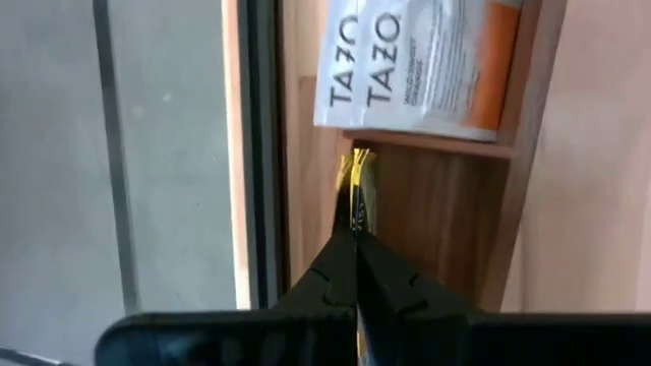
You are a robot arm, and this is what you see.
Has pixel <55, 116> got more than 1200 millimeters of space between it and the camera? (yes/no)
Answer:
yes
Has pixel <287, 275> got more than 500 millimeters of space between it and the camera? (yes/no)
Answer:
no
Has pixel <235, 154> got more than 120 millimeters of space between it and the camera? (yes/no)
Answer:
yes
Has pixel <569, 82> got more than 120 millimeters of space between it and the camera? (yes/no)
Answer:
yes
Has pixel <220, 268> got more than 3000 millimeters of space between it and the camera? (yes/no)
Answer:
no
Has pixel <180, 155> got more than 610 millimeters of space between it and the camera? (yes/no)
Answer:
yes
